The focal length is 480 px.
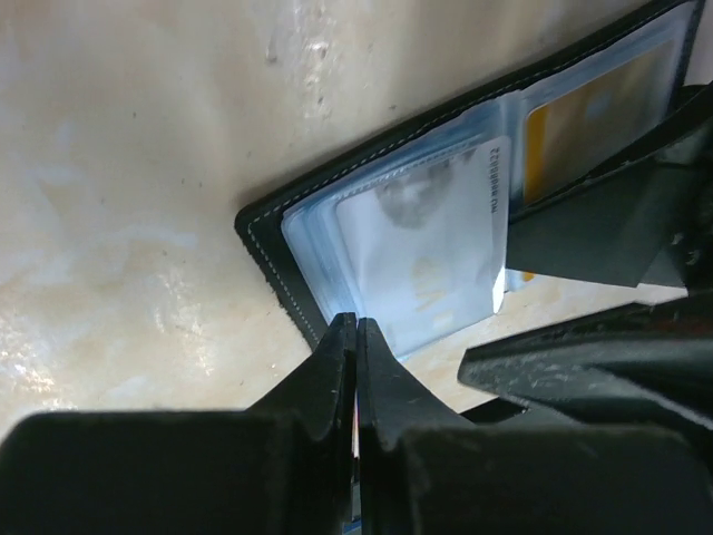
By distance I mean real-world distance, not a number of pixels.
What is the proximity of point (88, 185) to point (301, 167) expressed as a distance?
52 millimetres

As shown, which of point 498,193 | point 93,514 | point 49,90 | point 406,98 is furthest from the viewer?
point 498,193

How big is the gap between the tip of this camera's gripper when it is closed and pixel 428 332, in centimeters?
5.4

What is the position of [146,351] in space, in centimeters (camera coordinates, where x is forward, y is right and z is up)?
(15.1, -6.7, -2.7)

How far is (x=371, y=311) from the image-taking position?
0.559 feet

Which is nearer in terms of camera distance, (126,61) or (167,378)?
(126,61)

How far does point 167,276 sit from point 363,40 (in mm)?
82

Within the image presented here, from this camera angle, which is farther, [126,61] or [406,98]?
[406,98]

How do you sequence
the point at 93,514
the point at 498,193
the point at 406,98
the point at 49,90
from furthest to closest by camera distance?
the point at 498,193 > the point at 406,98 > the point at 49,90 > the point at 93,514

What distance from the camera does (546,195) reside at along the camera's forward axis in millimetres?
162

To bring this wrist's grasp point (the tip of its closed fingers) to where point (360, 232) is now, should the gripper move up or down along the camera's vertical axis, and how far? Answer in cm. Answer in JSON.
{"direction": "up", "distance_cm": 3.0}

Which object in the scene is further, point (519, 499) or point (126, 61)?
point (126, 61)

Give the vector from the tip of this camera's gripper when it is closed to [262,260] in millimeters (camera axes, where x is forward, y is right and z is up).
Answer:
(-7, -27, 21)

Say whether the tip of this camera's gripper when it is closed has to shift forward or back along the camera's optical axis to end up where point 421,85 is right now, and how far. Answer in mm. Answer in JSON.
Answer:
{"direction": "back", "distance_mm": 20}

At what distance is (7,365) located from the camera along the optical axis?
132mm

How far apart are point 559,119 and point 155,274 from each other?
0.436 ft

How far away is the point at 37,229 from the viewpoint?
11.1 centimetres

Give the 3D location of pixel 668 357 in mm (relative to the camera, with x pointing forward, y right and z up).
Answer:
(111, 72, -21)

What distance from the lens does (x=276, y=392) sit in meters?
0.09

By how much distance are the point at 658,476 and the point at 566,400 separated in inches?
4.40

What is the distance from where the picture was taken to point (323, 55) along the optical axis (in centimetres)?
11.3

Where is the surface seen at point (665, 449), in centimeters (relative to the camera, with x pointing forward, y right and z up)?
(3.3, 2.1, -1.2)

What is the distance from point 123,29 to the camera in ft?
0.30

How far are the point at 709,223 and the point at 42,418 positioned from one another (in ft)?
0.59

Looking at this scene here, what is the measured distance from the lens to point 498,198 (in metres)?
0.16

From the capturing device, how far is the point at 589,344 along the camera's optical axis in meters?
0.12

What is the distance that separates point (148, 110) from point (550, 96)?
0.11m
